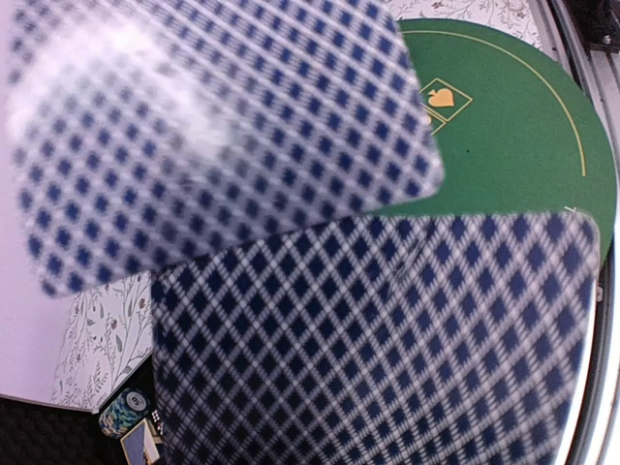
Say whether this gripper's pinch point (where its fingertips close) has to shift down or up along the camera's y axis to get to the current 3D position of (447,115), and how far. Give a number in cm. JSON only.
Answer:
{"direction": "up", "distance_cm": 17.1}

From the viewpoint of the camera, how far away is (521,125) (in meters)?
0.273

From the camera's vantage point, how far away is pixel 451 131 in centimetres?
30.5

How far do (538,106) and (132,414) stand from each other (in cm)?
56.0

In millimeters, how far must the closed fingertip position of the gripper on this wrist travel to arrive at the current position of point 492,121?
315

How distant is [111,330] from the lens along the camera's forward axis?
42.2 cm

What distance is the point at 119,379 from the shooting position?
0.379 meters

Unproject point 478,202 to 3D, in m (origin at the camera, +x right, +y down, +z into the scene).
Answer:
(0.152, -0.022, 0.267)

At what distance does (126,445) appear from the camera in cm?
30.0

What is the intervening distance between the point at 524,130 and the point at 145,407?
20.28 inches

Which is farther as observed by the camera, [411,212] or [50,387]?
[50,387]

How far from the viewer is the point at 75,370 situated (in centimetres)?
43.5

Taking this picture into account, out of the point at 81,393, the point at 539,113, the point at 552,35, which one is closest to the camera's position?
the point at 539,113

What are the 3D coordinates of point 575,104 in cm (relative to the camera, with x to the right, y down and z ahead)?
(28.1, -13.0, 25.0)

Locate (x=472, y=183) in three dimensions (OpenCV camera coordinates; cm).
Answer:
(15.2, -4.1, 27.7)

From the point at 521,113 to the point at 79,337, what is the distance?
27.94 inches

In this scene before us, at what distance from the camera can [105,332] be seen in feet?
1.404

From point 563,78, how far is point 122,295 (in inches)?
25.50

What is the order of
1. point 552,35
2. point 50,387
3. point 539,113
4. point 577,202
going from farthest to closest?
point 50,387 > point 552,35 > point 539,113 > point 577,202

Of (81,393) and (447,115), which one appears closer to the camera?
(447,115)

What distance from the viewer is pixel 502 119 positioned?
0.285 metres

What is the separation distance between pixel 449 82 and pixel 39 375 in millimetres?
808

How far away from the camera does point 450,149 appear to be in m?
0.299

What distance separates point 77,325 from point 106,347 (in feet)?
0.396

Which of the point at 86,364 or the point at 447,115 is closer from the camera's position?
the point at 447,115

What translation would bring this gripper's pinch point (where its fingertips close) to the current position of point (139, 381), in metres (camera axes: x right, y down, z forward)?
(-0.200, 0.130, 0.236)

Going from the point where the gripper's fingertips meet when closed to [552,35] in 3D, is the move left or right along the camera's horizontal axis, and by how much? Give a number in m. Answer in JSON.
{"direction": "right", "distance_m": 0.310}
